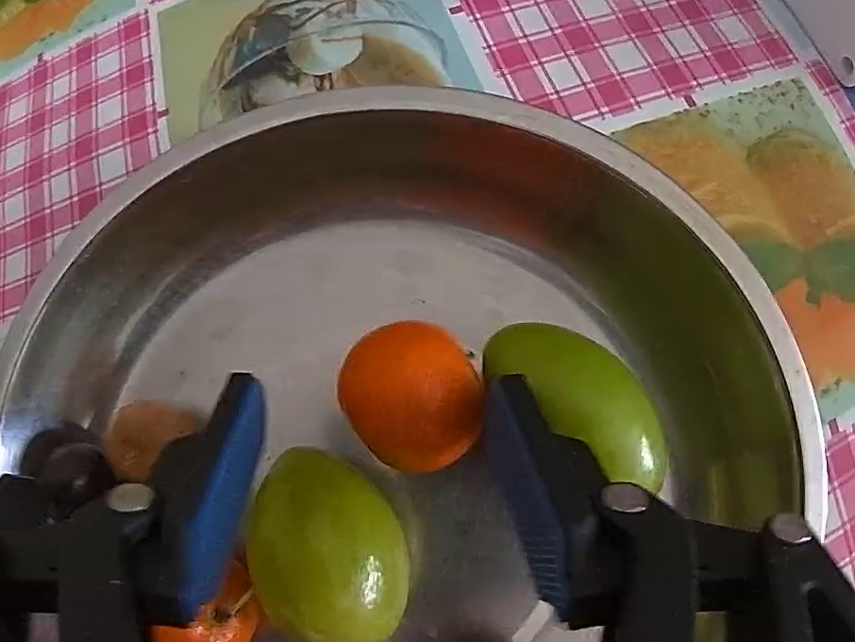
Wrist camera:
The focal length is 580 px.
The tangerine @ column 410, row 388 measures 31 millimetres across.
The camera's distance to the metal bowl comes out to 177 millimetres.
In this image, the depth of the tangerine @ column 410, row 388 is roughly 124 millimetres.
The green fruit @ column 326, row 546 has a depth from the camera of 117 millimetres.
